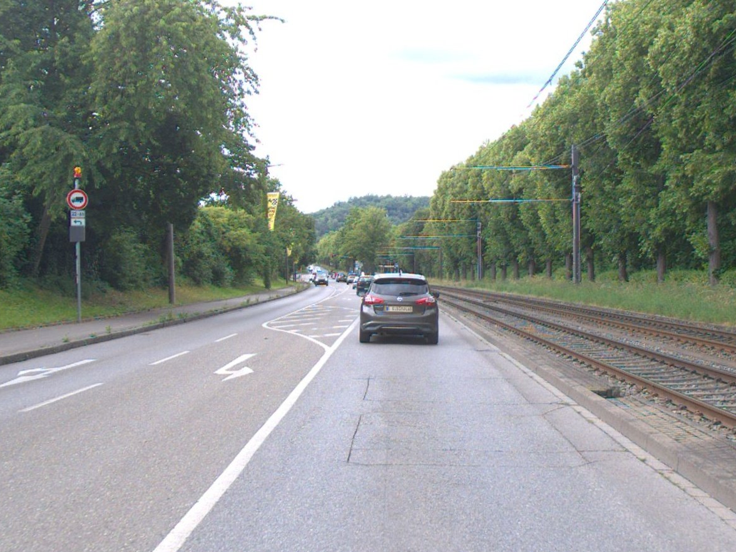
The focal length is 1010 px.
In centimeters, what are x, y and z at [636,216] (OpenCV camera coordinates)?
(1367, -286, 5063)

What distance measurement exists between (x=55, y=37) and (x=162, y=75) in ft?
19.6

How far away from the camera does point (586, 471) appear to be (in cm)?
792

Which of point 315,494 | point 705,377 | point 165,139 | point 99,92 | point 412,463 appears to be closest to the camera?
point 315,494

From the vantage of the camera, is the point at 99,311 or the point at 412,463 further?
the point at 99,311

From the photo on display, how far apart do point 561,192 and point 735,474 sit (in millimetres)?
60171

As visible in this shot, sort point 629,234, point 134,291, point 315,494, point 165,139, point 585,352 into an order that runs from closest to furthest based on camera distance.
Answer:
point 315,494 → point 585,352 → point 165,139 → point 134,291 → point 629,234

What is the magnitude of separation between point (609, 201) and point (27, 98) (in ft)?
109

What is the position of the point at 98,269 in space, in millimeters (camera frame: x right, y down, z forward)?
(-11325, -256, 43431)

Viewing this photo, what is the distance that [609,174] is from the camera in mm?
58422

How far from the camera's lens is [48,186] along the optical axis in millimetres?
34949

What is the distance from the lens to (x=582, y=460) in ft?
27.6

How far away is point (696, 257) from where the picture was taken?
47559 mm

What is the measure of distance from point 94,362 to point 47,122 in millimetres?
18520

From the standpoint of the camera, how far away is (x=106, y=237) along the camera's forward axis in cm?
4347

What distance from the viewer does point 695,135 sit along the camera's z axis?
132 feet

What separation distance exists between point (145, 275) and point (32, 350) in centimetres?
2791

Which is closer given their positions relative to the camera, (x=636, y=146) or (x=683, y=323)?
(x=683, y=323)

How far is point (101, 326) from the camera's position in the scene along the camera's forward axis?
30963mm

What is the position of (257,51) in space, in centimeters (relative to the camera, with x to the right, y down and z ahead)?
(-444, -867, 4116)

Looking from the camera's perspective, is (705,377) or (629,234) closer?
(705,377)

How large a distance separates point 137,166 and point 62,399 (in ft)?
90.8

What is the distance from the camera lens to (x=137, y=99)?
1411 inches
